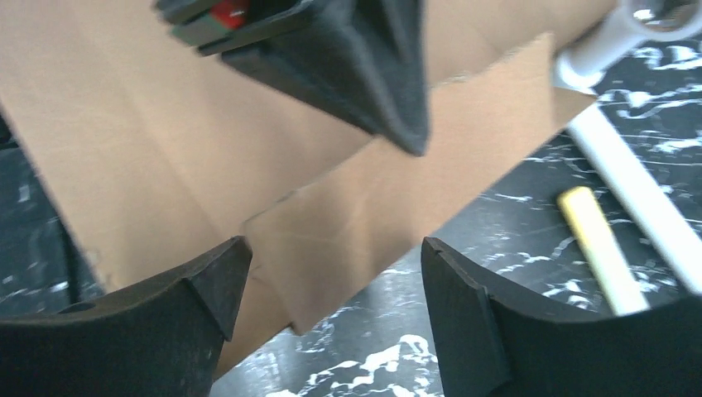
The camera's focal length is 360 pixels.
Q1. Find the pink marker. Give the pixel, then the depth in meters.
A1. no pink marker in view

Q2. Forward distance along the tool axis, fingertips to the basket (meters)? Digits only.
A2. no basket visible

Q3. Give the horizontal offset in the image from the fingertips to the yellow marker at pixel column 599, row 249. In meters, please. Digits only. Positive means right.
A3. +0.200

